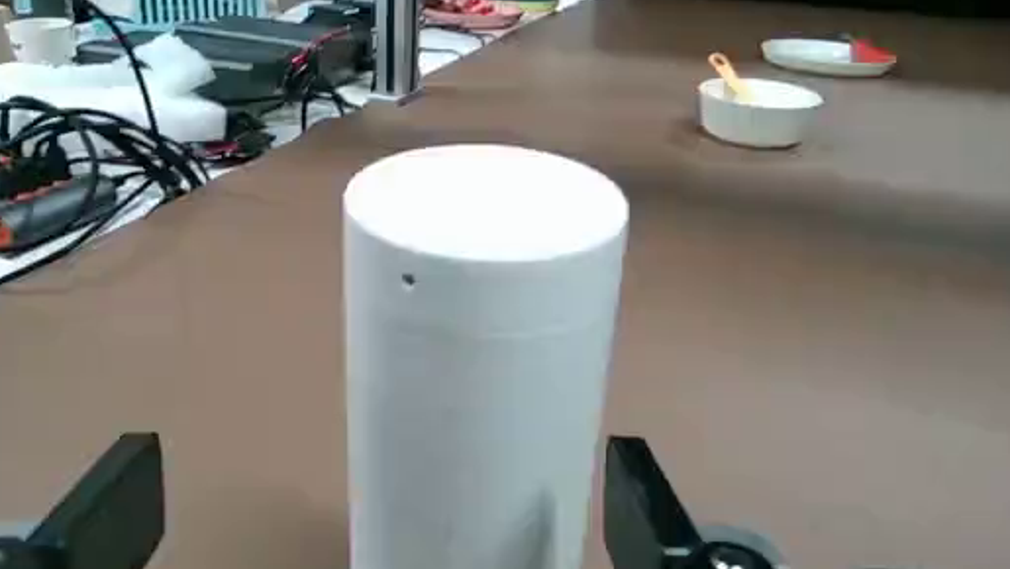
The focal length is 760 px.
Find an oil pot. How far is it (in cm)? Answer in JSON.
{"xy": [483, 383], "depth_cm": 14.5}
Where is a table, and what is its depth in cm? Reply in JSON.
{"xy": [250, 287], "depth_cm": 48.0}
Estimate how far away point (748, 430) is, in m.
0.361
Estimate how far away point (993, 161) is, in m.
0.732
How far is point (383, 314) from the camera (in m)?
0.148
